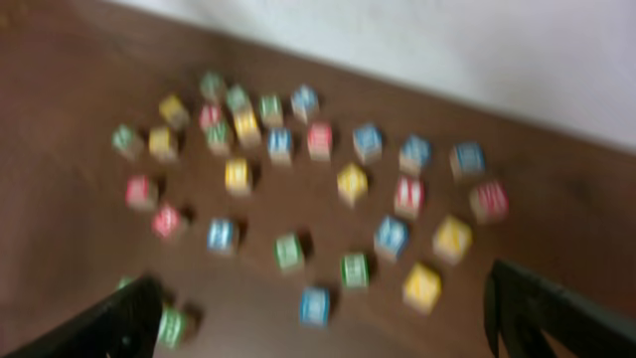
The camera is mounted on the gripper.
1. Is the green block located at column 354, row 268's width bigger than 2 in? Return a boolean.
false
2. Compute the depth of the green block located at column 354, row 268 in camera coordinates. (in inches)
14.9 in
